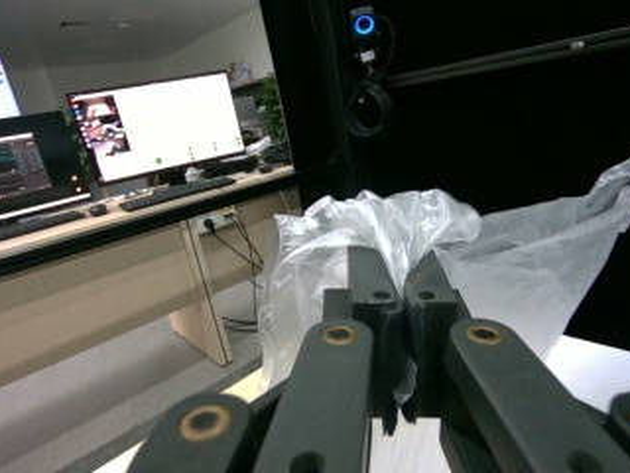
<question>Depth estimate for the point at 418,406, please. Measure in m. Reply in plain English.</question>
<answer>Estimated at 0.08 metres.</answer>
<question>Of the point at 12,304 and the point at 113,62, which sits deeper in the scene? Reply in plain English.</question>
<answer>It's the point at 113,62.</answer>
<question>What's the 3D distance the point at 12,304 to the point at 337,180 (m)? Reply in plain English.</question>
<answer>The distance is about 1.11 metres.</answer>
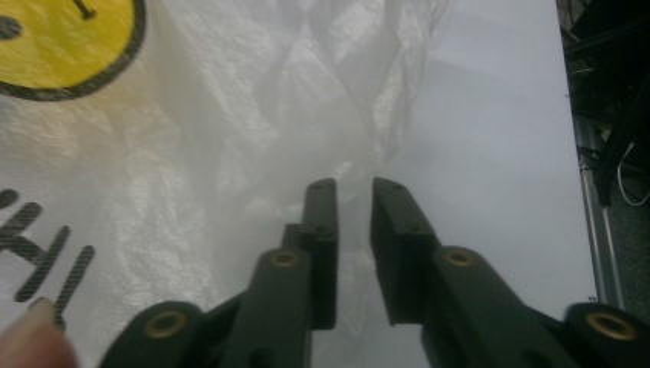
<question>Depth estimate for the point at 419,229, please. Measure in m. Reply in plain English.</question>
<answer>Estimated at 0.08 metres.</answer>
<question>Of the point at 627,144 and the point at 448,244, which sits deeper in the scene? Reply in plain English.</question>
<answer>It's the point at 627,144.</answer>
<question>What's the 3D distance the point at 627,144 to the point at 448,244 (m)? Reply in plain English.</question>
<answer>The distance is about 1.16 metres.</answer>
